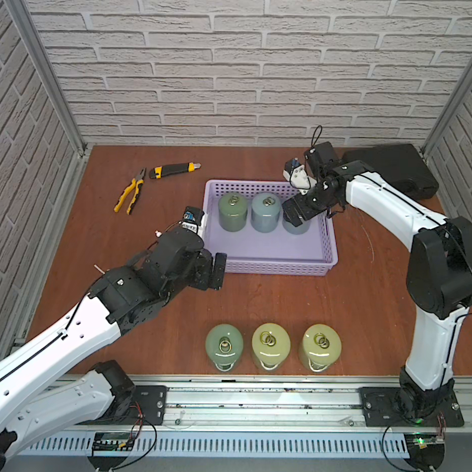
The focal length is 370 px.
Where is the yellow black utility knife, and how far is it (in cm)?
(156, 173), 113.9 cm
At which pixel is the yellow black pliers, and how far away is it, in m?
(134, 187), 1.099 m
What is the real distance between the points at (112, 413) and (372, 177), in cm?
63.9
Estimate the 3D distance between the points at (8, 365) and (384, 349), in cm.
75.0
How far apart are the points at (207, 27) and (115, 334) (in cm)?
76.5
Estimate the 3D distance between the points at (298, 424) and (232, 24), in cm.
93.0
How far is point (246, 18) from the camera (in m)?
0.926
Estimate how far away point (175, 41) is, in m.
0.977
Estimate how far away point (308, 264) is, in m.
0.894
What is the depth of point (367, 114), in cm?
117.4
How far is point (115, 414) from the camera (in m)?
0.656
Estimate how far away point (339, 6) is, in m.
0.903
